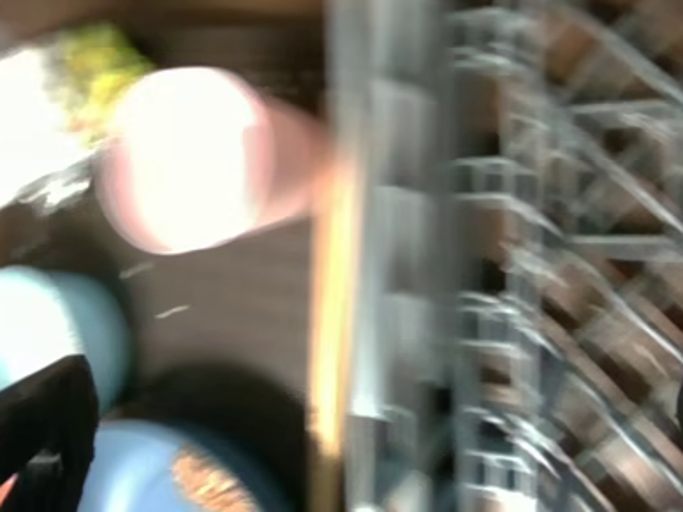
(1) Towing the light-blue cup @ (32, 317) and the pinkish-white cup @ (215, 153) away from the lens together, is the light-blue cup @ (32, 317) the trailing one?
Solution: no
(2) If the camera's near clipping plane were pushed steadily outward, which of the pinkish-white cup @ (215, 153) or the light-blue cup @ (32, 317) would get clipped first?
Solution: the pinkish-white cup
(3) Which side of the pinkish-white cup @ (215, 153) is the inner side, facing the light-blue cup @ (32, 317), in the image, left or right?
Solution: left
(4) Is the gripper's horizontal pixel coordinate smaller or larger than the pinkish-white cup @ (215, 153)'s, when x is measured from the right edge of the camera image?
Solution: smaller
